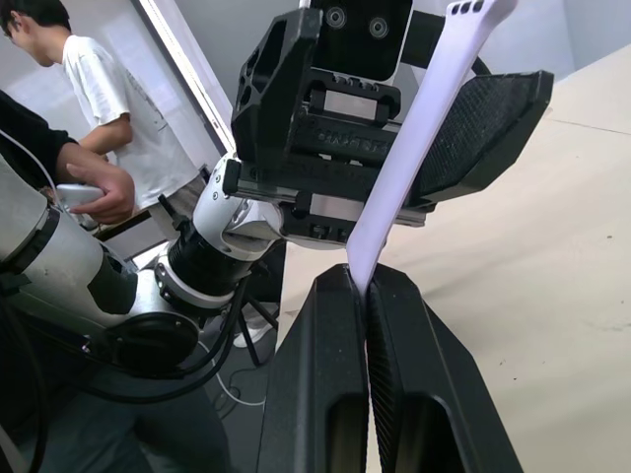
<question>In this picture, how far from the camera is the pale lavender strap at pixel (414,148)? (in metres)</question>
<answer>About 0.077 m.</answer>
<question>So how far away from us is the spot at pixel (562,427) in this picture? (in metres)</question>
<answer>Its depth is about 0.176 m.</answer>
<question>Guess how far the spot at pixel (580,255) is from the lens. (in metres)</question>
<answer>About 0.262 m.</answer>
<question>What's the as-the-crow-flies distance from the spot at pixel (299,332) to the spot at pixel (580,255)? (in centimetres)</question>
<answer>Around 26.7 cm.</answer>
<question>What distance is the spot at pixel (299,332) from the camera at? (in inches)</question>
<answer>Somewhere near 2.7 in.</answer>
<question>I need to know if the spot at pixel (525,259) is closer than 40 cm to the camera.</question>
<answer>yes</answer>
